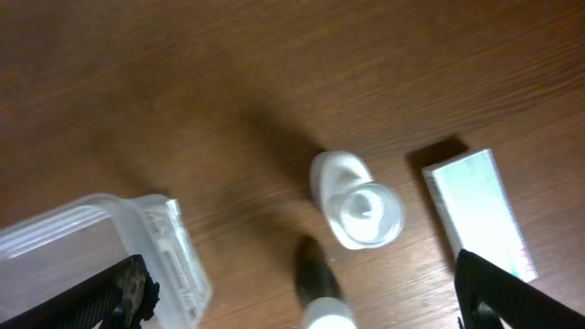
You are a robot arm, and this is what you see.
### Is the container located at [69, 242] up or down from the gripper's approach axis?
Down

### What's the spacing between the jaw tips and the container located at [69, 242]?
Approximately 274 mm

